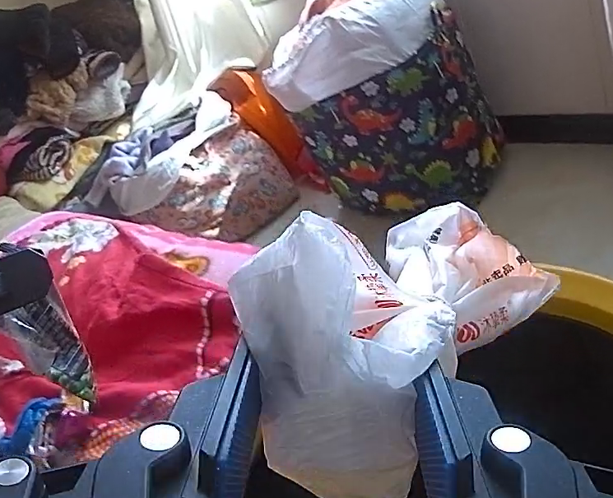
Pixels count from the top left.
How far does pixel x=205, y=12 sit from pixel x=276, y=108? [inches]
18.5 in

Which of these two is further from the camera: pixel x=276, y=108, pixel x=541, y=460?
pixel x=276, y=108

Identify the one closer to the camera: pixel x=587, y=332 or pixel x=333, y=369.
pixel x=333, y=369

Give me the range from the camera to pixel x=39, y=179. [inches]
65.0 in

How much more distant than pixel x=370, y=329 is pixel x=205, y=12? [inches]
63.4 in

